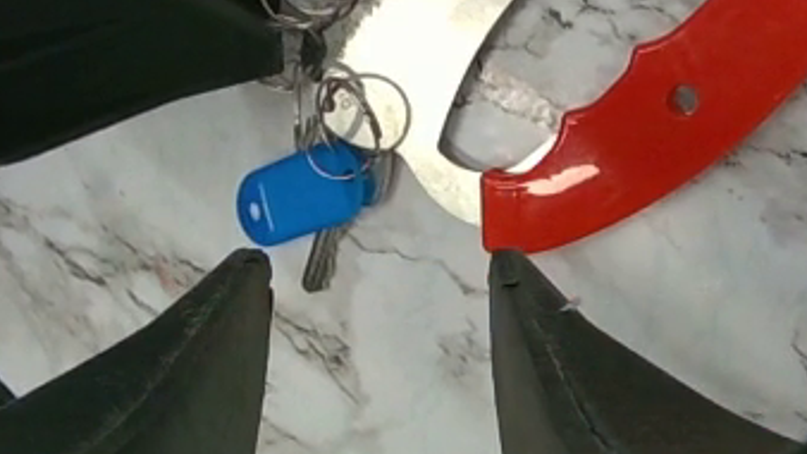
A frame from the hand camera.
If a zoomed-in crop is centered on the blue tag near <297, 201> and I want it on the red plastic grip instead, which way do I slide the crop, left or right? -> right
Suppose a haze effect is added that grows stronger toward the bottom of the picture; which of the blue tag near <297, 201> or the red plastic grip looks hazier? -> the blue tag
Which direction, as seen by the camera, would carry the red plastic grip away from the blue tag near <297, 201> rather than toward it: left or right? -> right
